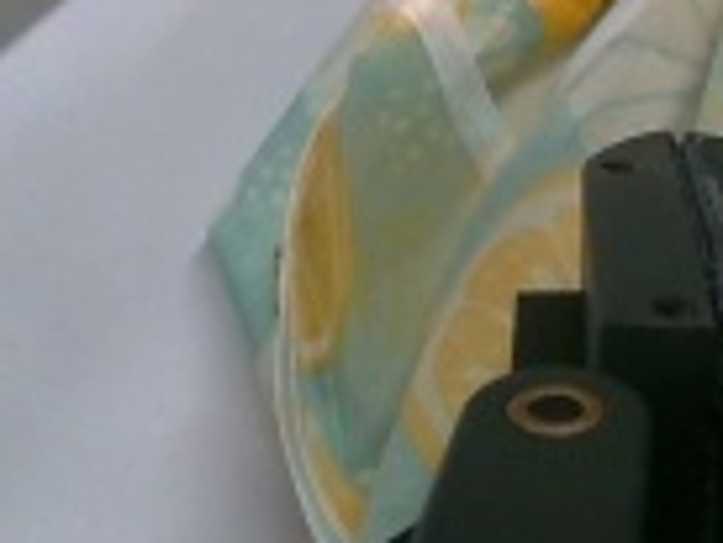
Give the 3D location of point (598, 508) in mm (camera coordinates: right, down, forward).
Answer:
(14, 14, 65)

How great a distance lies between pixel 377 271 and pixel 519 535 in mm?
100

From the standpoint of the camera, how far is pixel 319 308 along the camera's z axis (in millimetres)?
163

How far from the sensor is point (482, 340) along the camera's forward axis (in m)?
0.139

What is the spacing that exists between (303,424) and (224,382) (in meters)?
0.020

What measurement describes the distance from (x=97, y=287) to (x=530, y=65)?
71 millimetres

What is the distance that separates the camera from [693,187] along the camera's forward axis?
10.1 cm

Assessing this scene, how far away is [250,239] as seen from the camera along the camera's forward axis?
17.8cm

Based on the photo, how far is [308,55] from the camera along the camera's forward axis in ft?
0.659

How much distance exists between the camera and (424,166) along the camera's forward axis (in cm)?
16.1

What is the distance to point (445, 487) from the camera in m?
0.068

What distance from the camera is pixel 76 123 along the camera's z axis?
184 mm

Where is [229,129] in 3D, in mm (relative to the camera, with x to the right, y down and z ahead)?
(-20, -23, 191)

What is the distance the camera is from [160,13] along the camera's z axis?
0.195 meters

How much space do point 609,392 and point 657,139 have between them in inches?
1.93

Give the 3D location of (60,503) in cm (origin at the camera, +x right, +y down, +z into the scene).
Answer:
(-3.9, 3.1, 16.4)
